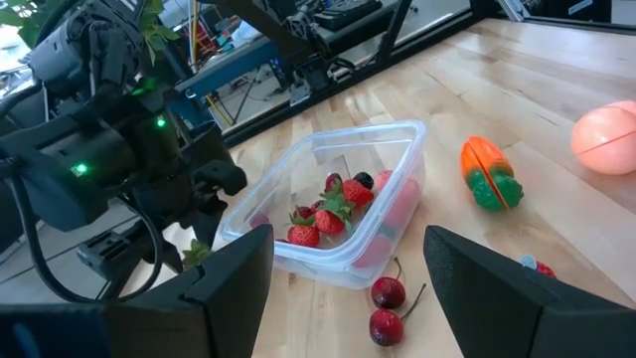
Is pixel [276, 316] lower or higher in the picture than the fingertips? Pixel [276, 316] is lower in the picture.
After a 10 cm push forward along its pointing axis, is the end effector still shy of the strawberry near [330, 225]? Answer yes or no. yes
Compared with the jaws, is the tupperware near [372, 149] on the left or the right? Right, I think.
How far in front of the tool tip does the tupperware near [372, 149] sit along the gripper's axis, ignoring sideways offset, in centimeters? About 24.0 cm along the axis.
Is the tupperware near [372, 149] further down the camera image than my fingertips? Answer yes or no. No.
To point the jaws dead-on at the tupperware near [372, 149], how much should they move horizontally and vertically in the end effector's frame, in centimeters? The sideways and vertical offset from the gripper's axis to the tupperware near [372, 149] is 4.4 cm right and 3.0 cm down.
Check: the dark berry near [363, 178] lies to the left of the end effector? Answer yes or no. no
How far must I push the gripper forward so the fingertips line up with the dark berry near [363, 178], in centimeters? 22.0 cm forward.
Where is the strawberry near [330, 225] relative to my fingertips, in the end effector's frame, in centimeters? Go 0.2 cm left, 8.9 cm down and 17.8 cm forward.
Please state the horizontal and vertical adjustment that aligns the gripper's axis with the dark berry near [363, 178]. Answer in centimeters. The alignment correction needed for the dark berry near [363, 178] in the tool frame is 3.3 cm right and 5.6 cm down.
